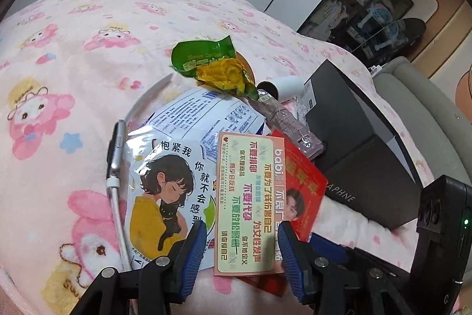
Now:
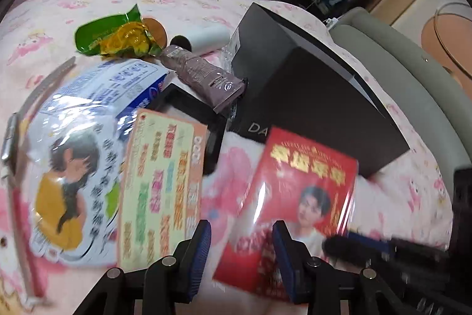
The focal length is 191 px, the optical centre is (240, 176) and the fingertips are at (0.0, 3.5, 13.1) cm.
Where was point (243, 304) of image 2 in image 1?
[301, 314]
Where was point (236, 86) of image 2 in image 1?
[318, 147]
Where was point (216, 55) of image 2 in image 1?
[292, 105]
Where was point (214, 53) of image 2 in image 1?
[290, 102]
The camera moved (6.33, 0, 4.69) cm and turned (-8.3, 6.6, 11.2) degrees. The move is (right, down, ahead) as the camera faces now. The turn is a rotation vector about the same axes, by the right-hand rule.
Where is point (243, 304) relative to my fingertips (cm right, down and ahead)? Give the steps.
Match in image 1: (301, 314)
Lens distortion: too large to triangulate
Depth ≈ 11.1 cm
Right of the camera ≈ 0.2 cm
Down from the camera ≈ 8.9 cm
From the fingertips = (right, down, depth) - fingertips = (0.2, 8.9, 11.1) - (0.0, 3.5, 13.1) = (0.2, 5.4, -2.0) cm
Would closing now pinch that exact spot? no
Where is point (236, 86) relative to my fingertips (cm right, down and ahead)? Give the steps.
Match in image 1: (318, 147)
Lens distortion: too large to triangulate
Depth ≈ 15.9 cm
Right of the camera ≈ -0.3 cm
Down from the camera ≈ -8.1 cm
From the fingertips = (right, down, depth) - fingertips = (-0.3, -8.1, 15.9) - (0.0, 3.5, 13.1) = (-0.3, -11.6, 2.8) cm
Would closing now pinch that exact spot? no
